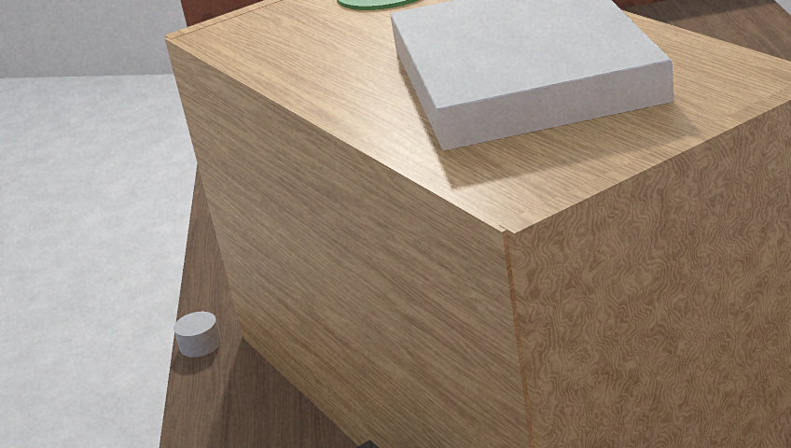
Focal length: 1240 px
The camera sees the cylinder at (197, 334) at a depth of 125 centimetres.
The front-to-back separation from the box at (526, 65) back to point (57, 373) is 171 centimetres.
The estimated distance from the cylinder at (197, 334) to point (172, 103) is 260 centimetres.
Looking at point (296, 338) and point (144, 287), the camera sits closer to point (296, 338).
The range from the camera to point (298, 287) is 107 centimetres.
Relative to the camera, point (3, 203) sits at a depth of 332 centimetres.
Comparing how far point (172, 103) and point (386, 386) are from the camera, the nearer is point (386, 386).
In the real scene, the box at (526, 65) and point (298, 287) are separated by 32 centimetres, point to point.
